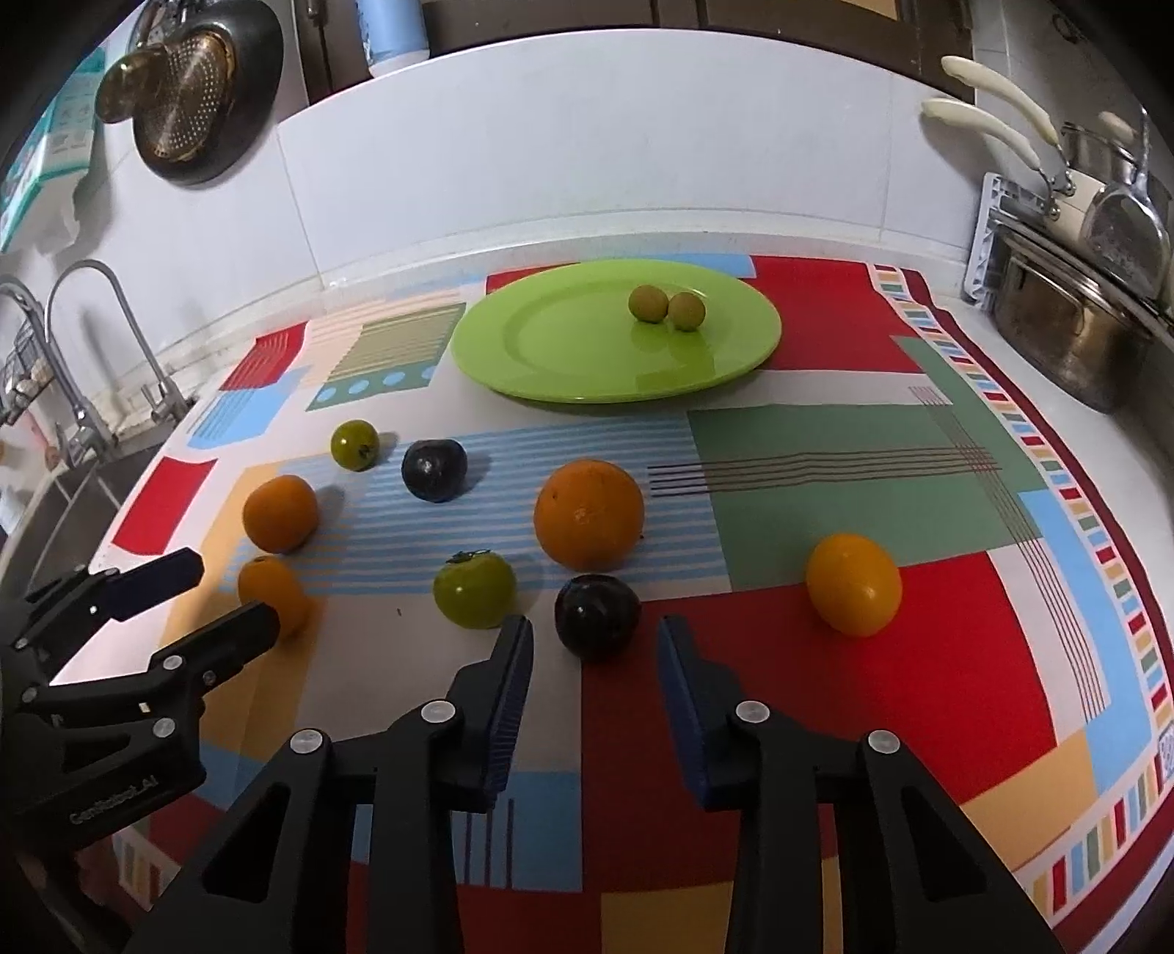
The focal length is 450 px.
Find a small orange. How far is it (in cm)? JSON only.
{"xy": [588, 508], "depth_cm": 14.7}
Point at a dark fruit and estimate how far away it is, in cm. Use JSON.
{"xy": [596, 610], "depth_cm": 13.4}
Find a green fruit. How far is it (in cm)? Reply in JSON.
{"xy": [475, 588], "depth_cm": 14.2}
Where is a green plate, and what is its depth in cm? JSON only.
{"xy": [560, 336], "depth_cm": 28.8}
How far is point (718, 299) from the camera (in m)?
0.29
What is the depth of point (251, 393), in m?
0.32
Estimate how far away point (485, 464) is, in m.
0.22
